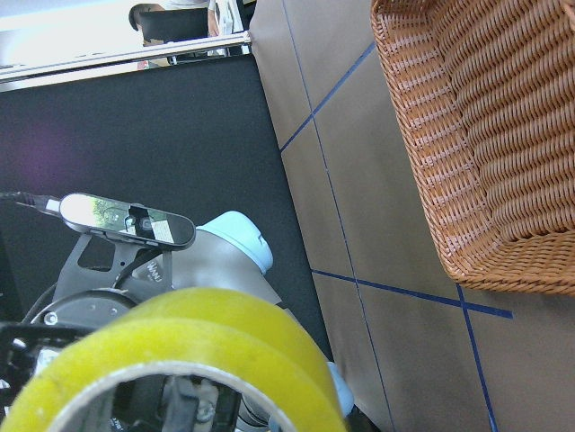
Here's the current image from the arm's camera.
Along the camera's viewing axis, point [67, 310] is 28.3 centimetres out.
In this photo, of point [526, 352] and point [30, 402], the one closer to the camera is point [30, 402].
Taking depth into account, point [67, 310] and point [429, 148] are 39.7 centimetres apart.
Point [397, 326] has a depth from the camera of 81.0 centimetres.
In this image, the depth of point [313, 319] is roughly 137.8 centimetres.
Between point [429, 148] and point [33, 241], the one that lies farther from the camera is point [33, 241].
